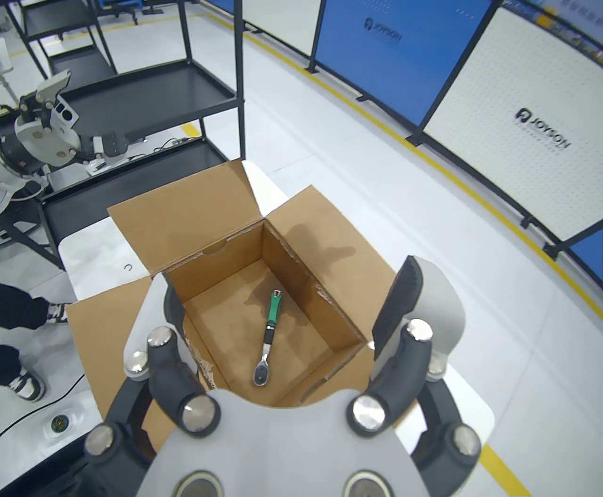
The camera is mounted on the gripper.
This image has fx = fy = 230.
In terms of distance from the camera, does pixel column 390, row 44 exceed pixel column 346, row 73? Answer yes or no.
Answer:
no
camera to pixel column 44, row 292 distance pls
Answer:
approximately 104cm
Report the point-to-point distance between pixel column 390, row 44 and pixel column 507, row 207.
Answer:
approximately 173cm
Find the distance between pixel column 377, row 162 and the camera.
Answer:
approximately 184cm
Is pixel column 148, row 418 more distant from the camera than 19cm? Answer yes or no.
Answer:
yes
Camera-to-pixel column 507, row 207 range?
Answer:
approximately 183cm
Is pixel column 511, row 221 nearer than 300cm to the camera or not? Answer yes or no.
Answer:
yes
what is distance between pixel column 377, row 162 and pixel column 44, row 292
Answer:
approximately 225cm
